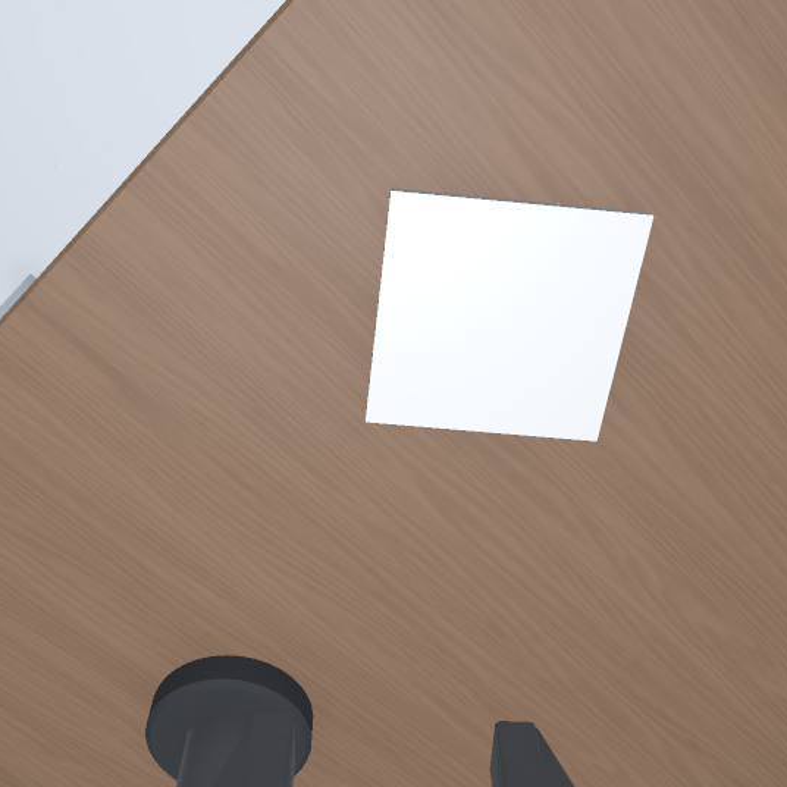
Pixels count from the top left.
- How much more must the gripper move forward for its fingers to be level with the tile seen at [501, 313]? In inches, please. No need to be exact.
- 10 inches.
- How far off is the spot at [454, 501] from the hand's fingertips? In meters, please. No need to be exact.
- 0.30 meters.
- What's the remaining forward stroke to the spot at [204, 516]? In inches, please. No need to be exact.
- 10 inches.
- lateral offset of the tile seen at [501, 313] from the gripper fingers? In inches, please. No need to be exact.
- Right: 2 inches.
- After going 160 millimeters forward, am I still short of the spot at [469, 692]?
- Yes.
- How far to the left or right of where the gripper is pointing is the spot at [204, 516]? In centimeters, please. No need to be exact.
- Left: 9 centimeters.
